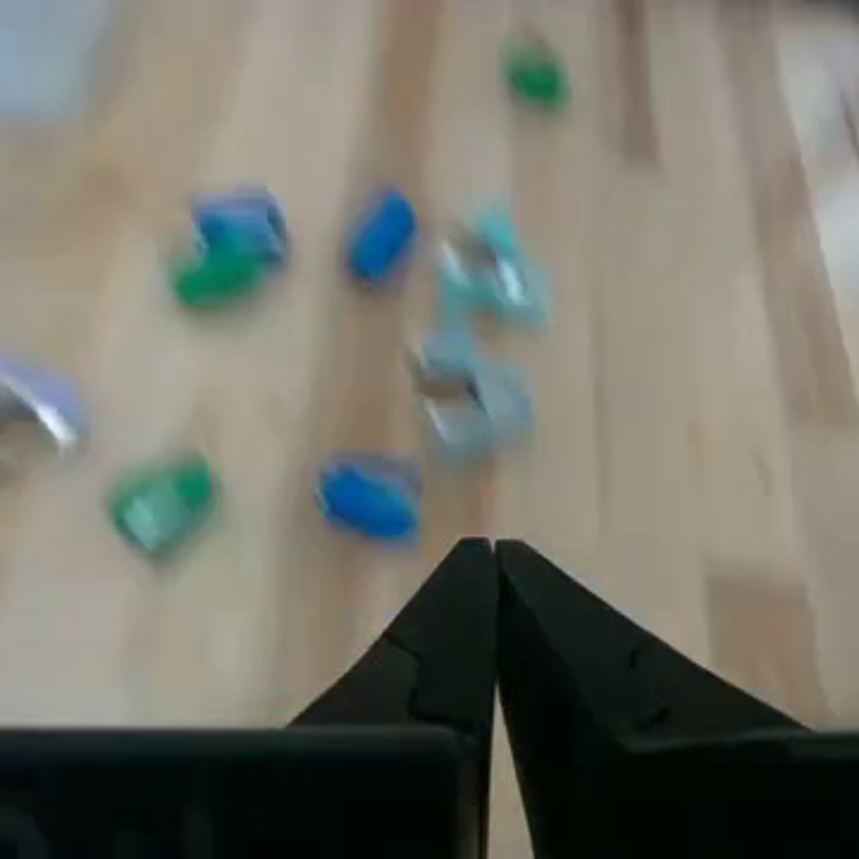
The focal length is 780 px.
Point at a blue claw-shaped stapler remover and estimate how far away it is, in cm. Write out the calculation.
Pixel: (492, 275)
Endpoints: (493, 211), (493, 311)
Span in pixels = 311 - 211 = 100 px
Physical span ≈ 4.9 cm
Depth = focal length × physical span / span in pixels = 780 × 4.9 / 100 = 38.2 cm
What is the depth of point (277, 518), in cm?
29.4
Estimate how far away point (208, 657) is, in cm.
26.6
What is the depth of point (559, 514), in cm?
31.6
